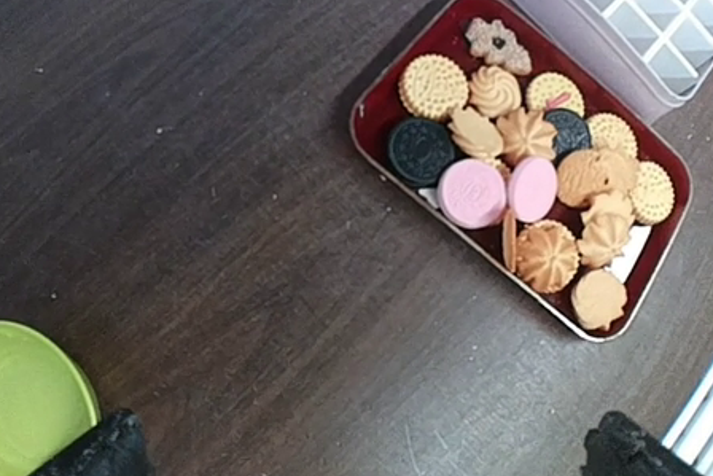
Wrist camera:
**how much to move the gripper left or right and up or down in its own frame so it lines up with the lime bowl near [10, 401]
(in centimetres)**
You'd move 22.1 cm left and 15.1 cm down.

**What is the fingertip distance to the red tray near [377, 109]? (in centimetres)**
roughly 28.1 cm

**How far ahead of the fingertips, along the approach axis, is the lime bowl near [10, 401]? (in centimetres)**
It's 11.6 cm.

